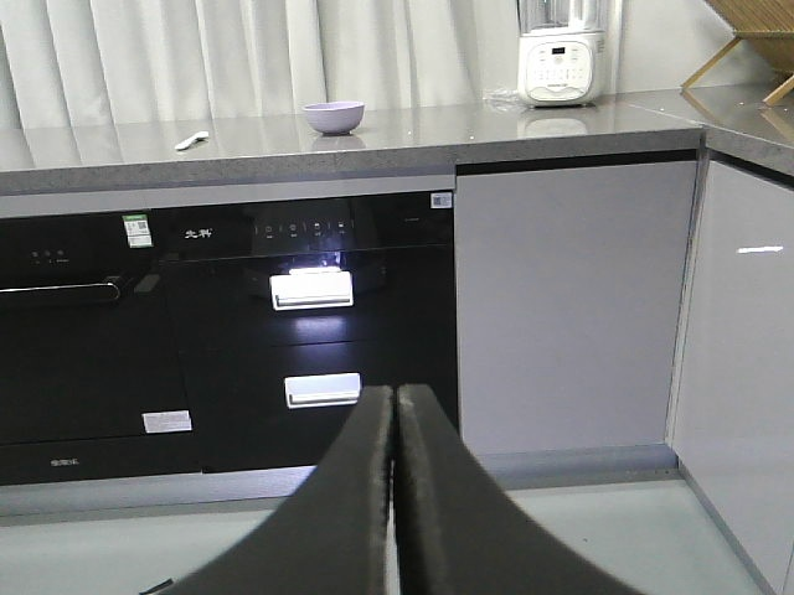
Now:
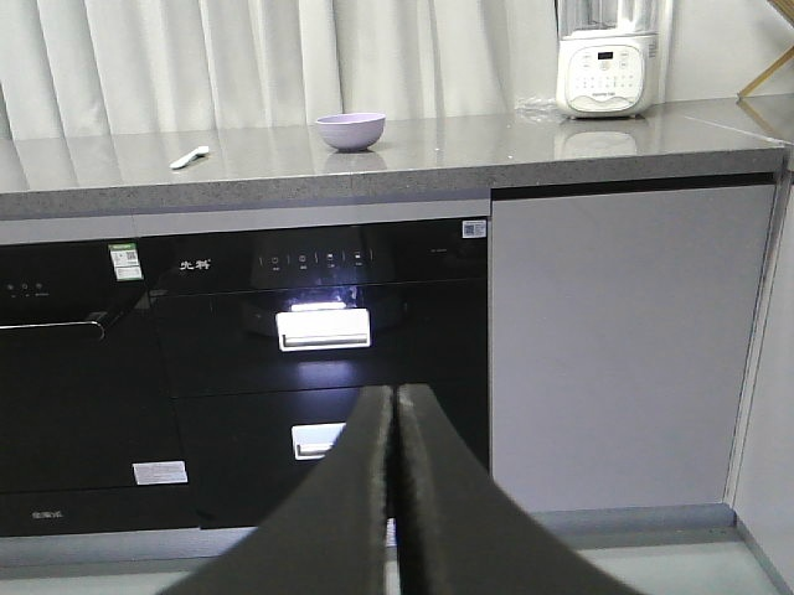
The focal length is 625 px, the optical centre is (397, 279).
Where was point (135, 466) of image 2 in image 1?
[145, 416]
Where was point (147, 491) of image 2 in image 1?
[155, 439]
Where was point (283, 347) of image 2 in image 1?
[276, 307]
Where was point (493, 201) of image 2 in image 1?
[457, 176]
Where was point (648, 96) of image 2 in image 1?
[597, 86]
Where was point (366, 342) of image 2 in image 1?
[349, 302]
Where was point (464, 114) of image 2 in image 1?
[437, 105]
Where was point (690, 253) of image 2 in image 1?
[626, 220]
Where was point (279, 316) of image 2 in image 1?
[273, 279]
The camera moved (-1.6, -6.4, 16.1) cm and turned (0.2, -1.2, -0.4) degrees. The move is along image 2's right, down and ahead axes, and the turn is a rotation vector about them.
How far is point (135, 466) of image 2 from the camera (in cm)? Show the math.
Match in image 1: (145, 416)
Lens distortion: small
Without the rotation = (145, 416) rotated by (-0.2, 1.2, 0.4) degrees = (159, 415)
Parallax in y = 415 − 466 = -51 px
Pixels from centre = 415 − 279 = 136 px
Depth = (focal length × move down − pixels from centre × move ahead) ÷ parallax = (625 × (-6.4) − 136 × 16.1) ÷ (-51) = (-4000 − 2189.6) ÷ (-51) = -6189.6 ÷ (-51) = 121.4 cm
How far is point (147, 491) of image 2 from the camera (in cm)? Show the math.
Match in image 1: (155, 439)
Lens distortion: small
Without the rotation = (155, 439) rotated by (-0.2, 1.2, 0.4) degrees = (169, 438)
Parallax in y = 438 − 491 = -53 px
Pixels from centre = 438 − 279 = 159 px
Depth = (focal length × move down − pixels from centre × move ahead) ÷ parallax = (625 × (-6.4) − 159 × 16.1) ÷ (-53) = (-4000 − 2559.9) ÷ (-53) = -6559.9 ÷ (-53) = 123.8 cm
